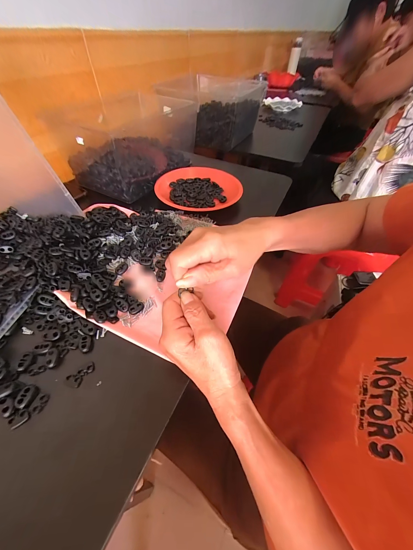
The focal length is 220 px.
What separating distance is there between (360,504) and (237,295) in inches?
8.77

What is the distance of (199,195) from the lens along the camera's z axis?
1.613 ft

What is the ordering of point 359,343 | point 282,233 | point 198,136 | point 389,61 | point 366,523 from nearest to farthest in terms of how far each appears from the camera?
point 366,523
point 359,343
point 282,233
point 198,136
point 389,61

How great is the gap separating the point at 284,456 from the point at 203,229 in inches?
9.16

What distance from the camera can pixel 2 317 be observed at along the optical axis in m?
0.277

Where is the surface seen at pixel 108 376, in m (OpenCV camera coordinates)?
(-0.118, 0.123, 0.260)

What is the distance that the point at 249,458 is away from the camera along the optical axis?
0.630 feet

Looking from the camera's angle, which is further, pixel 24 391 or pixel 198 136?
pixel 198 136

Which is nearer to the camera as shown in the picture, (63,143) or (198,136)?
(63,143)

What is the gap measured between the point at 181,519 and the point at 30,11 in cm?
176.6

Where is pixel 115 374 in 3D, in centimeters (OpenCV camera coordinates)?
(-11.1, 12.2, 26.3)

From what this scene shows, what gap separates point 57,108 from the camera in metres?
0.437

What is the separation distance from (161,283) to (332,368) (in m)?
0.250

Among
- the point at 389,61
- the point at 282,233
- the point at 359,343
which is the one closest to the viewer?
the point at 359,343

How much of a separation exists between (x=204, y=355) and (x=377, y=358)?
16.5 cm

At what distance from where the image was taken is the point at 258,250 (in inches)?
9.75

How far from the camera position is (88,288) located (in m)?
0.303

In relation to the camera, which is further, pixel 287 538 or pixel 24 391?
pixel 24 391

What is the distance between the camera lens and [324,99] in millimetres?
1272

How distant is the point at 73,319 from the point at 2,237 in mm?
219

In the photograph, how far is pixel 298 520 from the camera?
0.566ft

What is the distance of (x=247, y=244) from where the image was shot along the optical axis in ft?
0.775

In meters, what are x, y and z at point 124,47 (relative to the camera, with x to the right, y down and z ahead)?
(-0.205, -0.567, 0.537)
